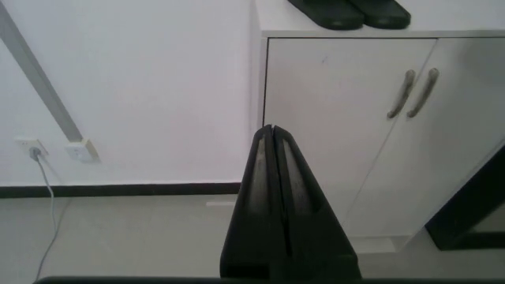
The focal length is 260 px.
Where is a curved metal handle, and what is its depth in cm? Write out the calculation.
Pixel: (434, 73)
Opposite edges: (411, 117), (436, 69)
Span in the image = sqrt((436 - 411)^2 + (117 - 69)^2) = 54 px
True span: about 8.2 cm
Distance = focal length * true span / span in the image = 260 * 8.2 / 54 = 39.5 cm
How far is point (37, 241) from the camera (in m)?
0.830
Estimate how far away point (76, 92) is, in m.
0.652
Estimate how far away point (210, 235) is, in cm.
86.2
